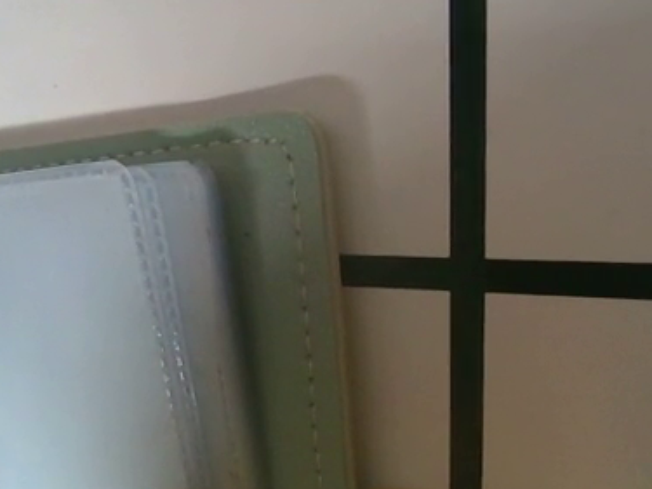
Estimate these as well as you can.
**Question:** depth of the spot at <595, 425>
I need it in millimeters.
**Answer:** 78

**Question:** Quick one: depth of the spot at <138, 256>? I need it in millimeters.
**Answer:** 88

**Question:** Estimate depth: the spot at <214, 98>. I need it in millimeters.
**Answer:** 87

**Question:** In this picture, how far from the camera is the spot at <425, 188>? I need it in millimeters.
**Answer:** 80

